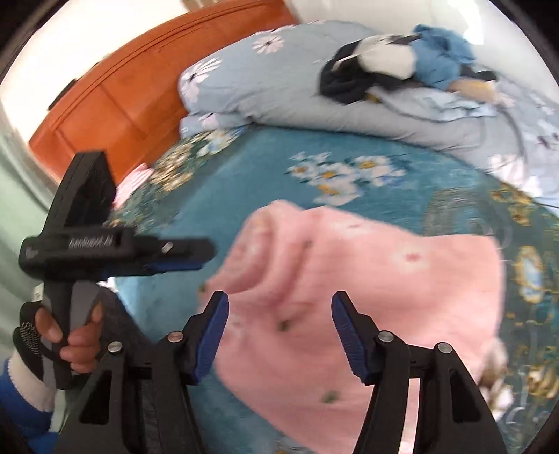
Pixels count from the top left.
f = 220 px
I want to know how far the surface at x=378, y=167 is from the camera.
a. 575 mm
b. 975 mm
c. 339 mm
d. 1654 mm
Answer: c
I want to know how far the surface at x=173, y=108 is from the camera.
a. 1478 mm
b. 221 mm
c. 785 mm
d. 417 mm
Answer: c
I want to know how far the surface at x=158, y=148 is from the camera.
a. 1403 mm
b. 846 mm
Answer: b
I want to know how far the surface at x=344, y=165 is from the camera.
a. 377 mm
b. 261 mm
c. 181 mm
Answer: a
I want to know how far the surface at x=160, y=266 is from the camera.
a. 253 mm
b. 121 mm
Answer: b
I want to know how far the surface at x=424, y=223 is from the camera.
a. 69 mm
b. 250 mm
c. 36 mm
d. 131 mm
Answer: b
